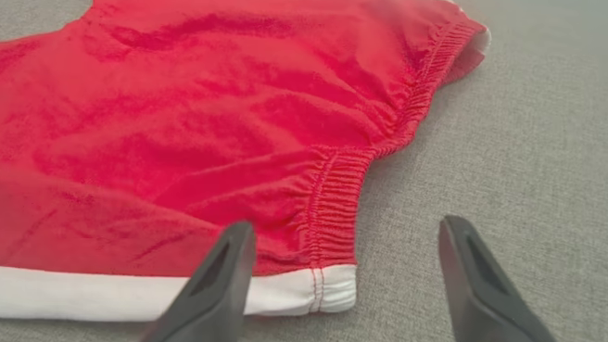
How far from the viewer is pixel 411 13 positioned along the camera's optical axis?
0.913 ft

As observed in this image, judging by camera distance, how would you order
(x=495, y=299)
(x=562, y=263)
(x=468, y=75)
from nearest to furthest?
(x=495, y=299) < (x=562, y=263) < (x=468, y=75)

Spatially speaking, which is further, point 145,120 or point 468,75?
point 468,75

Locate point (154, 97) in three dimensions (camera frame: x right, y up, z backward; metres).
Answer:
(-0.080, 0.039, -0.255)

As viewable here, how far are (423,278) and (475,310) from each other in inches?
4.08

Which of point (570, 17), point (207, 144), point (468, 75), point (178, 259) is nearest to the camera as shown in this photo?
point (178, 259)

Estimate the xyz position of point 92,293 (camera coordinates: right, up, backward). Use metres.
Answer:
(-0.076, -0.044, -0.169)

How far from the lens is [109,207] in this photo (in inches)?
6.92

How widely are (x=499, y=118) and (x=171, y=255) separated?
0.186 meters

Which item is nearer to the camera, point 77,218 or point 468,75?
point 77,218

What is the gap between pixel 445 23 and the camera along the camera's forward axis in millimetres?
260

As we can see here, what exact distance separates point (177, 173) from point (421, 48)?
14.9cm

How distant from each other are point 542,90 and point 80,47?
28.1 cm

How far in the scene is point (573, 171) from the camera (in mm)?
217

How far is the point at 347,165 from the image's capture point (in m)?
0.174

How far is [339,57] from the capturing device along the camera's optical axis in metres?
0.268

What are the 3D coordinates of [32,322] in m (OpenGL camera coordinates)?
(-0.105, -0.059, -0.182)

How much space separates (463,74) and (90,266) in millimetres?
223

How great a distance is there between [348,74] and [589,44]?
0.194 metres

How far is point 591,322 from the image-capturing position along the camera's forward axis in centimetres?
16.4

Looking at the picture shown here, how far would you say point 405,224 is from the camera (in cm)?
19.8

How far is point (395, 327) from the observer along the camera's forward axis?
0.550ft

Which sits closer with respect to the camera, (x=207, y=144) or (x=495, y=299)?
(x=495, y=299)
